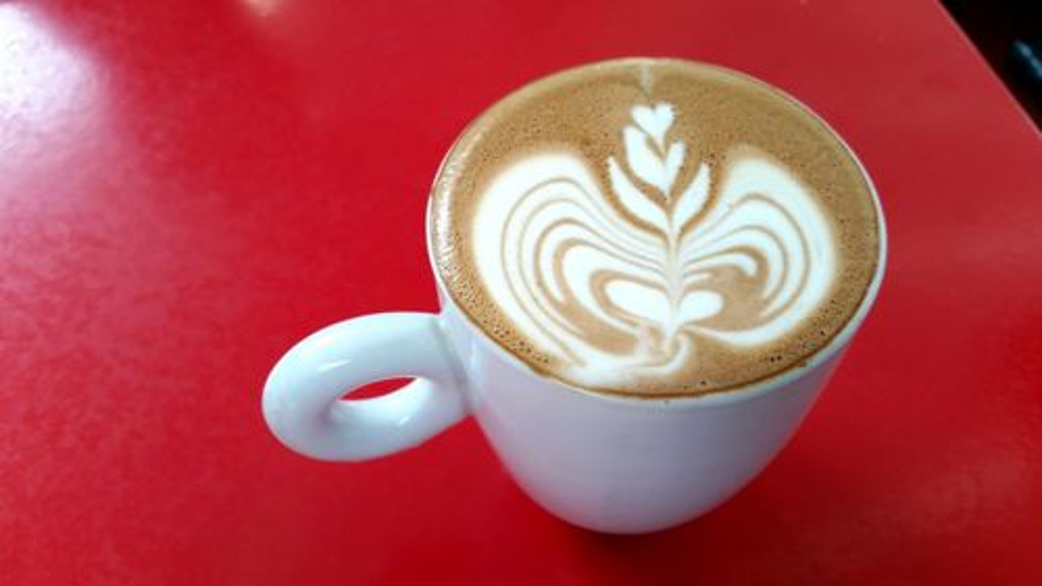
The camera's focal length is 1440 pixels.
> Let me know the depth of the cup rim.
about 0.269 m
> From the camera, how far is the white ceramic cup?
about 0.281 m
> what is distance between the coffee at x=655, y=230 and the cup handle at x=359, y=365
about 0.068 m
> which is nearer, the surface at x=59, y=284 or the coffee
the coffee
> From where this photo was taken, how far away is the cup handle?
about 0.289 m
> Tell me the distance from the camera to the surface at x=407, y=330.
about 0.294 m
> Depth of the surface at x=805, y=305 from the viewer?
about 0.282 m
> Estimate how far the white ceramic cup at x=542, y=413 lies from the cup rim at x=711, y=395 in the physical scene.
about 0.034 m
